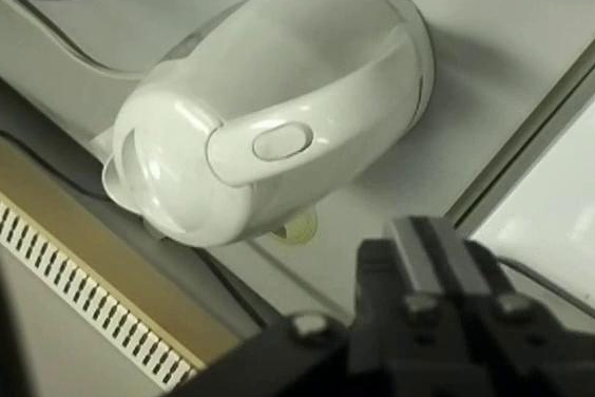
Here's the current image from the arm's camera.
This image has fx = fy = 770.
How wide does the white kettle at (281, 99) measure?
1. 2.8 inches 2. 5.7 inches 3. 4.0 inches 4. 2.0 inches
2.
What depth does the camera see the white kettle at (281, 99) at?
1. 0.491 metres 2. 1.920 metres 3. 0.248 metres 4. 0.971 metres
1.
